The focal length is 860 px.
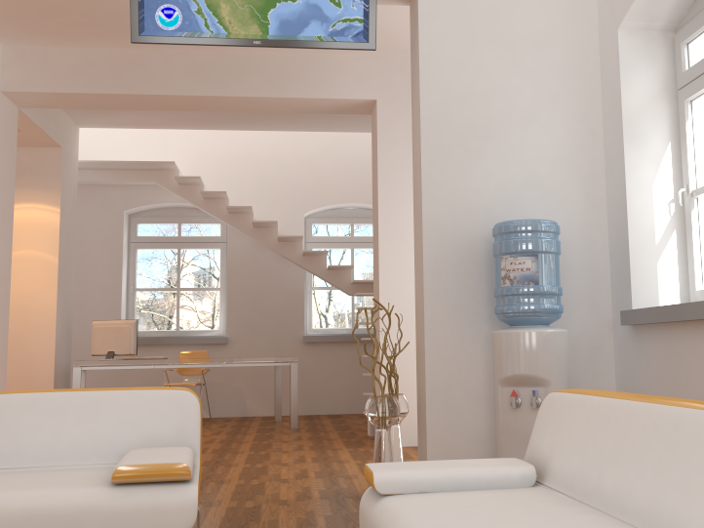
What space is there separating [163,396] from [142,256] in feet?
32.4

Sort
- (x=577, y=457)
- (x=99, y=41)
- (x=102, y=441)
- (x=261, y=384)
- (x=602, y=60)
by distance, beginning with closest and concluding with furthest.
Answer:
(x=577, y=457) → (x=102, y=441) → (x=602, y=60) → (x=99, y=41) → (x=261, y=384)

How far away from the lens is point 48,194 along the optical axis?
930 centimetres

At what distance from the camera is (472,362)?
4.94 m

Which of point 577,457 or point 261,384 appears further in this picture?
point 261,384

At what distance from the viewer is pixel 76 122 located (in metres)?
9.86

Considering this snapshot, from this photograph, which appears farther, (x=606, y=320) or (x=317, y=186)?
(x=317, y=186)

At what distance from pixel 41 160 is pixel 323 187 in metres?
3.60

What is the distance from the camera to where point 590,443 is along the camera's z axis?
2530 mm

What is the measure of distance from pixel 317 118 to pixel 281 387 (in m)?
3.15

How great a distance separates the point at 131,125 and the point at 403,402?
20.1 feet

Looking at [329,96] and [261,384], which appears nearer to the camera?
[329,96]

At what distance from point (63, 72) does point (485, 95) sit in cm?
400

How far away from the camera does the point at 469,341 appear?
16.2 feet

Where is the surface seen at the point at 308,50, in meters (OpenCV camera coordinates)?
(-0.37, -1.85, 7.48)

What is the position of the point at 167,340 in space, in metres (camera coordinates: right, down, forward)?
(-2.31, 0.95, 11.04)

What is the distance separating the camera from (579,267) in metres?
5.03

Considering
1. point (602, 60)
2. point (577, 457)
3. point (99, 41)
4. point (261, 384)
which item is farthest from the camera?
point (261, 384)

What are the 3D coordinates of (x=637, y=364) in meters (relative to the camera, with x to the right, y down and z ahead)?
(1.56, 0.55, 4.66)

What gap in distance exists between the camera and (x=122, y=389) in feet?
12.2

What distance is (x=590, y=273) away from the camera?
504 centimetres

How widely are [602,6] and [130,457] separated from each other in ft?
12.3

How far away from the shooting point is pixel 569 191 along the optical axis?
5077 mm
